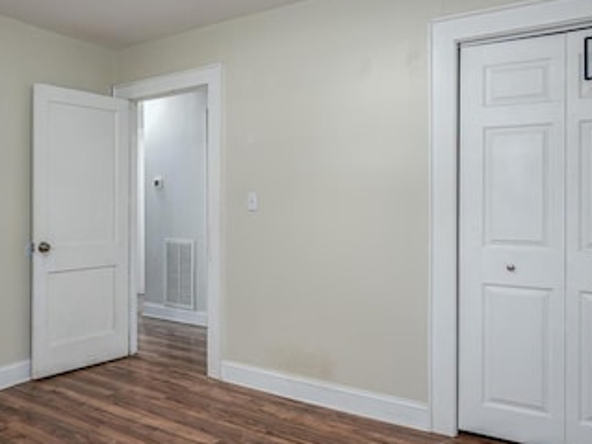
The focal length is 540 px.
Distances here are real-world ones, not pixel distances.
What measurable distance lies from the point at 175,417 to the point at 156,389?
1.66 ft

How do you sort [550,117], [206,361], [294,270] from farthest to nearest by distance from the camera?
[206,361], [294,270], [550,117]

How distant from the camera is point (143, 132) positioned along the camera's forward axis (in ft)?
19.7

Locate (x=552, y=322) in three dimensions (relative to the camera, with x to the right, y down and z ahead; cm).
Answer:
(122, 48, 295)

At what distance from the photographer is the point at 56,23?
140 inches

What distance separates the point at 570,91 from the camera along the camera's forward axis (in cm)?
286

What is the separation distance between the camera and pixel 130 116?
169 inches

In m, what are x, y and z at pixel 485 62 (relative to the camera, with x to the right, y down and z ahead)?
(0.96, -0.84, 3.03)

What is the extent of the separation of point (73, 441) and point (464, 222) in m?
2.36

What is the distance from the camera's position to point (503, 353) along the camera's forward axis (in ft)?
10.0

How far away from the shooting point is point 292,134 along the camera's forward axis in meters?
3.52

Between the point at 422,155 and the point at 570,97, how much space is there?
72 centimetres

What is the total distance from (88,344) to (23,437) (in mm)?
1256

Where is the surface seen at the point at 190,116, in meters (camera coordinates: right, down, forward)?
(-1.13, -1.12, 5.60)

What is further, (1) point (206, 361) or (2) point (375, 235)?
(1) point (206, 361)

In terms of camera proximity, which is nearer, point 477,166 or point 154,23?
point 477,166

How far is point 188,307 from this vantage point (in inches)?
222

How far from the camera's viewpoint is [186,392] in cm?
354

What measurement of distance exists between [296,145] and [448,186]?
96cm

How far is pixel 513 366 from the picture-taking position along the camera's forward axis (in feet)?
9.97

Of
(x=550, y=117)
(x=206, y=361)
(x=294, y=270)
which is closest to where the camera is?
(x=550, y=117)

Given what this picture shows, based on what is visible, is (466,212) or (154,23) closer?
(466,212)

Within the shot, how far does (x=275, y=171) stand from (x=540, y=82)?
1539mm
